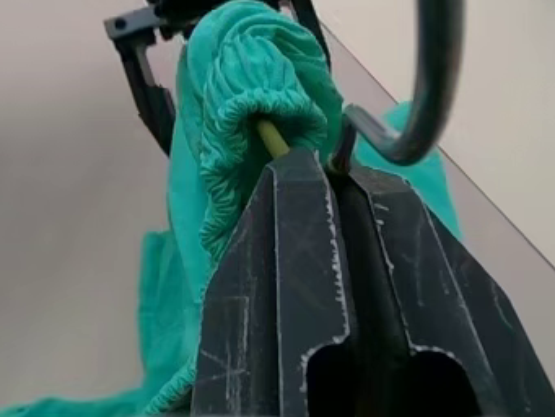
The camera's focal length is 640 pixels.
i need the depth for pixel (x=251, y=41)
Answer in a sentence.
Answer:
Along the camera's viewing axis, pixel (x=251, y=41) is 129 millimeters out.
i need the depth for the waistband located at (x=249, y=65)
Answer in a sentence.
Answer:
Along the camera's viewing axis, the waistband located at (x=249, y=65) is 123 millimeters out.
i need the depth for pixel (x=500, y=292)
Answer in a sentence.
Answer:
Along the camera's viewing axis, pixel (x=500, y=292) is 70 millimeters out.
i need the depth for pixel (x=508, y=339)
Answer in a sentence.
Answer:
Along the camera's viewing axis, pixel (x=508, y=339) is 64 millimeters out.
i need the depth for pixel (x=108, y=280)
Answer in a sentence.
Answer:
Along the camera's viewing axis, pixel (x=108, y=280) is 335 millimeters out.
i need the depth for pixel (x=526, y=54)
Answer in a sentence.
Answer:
Along the camera's viewing axis, pixel (x=526, y=54) is 520 millimeters out.
